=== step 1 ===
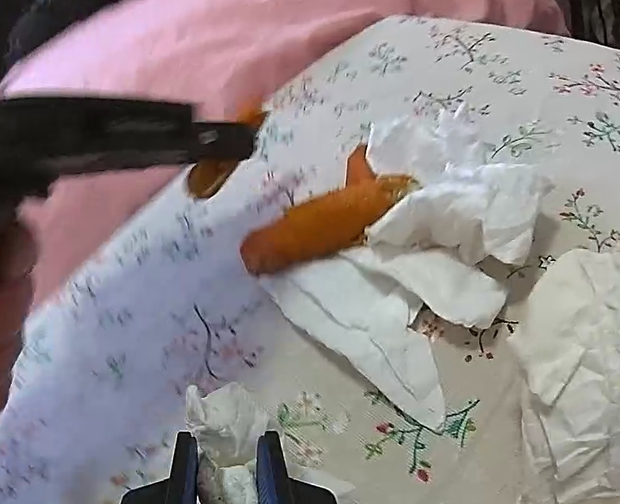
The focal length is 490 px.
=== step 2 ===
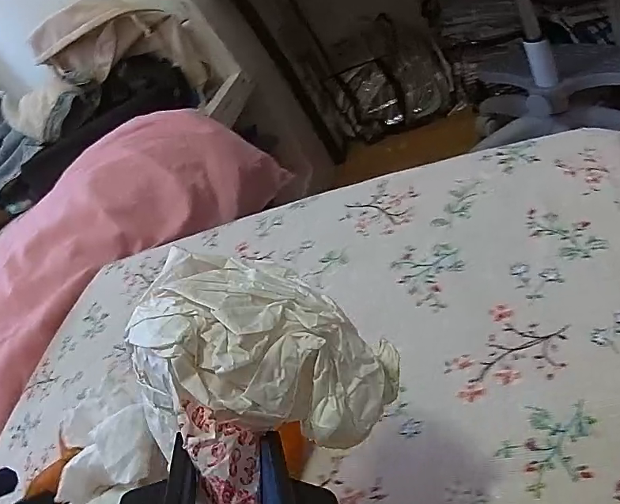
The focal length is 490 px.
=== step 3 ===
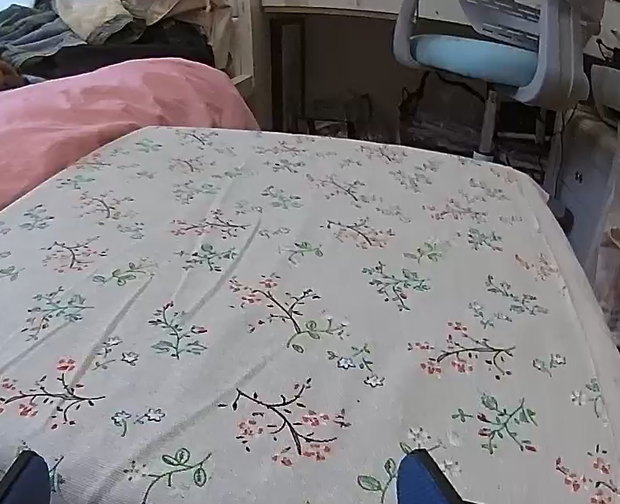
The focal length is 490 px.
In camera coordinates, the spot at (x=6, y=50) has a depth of 0.919 m.
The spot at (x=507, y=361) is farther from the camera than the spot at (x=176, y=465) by 0.071 m.
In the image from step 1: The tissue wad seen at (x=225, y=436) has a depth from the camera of 0.125 m.
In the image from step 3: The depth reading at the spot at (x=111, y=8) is 0.981 m.
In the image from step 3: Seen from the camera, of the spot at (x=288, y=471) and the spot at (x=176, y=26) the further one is the spot at (x=176, y=26).
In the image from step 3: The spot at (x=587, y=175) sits 1.063 m from the camera.
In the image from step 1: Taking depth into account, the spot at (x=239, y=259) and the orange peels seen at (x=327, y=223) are 0.058 m apart.
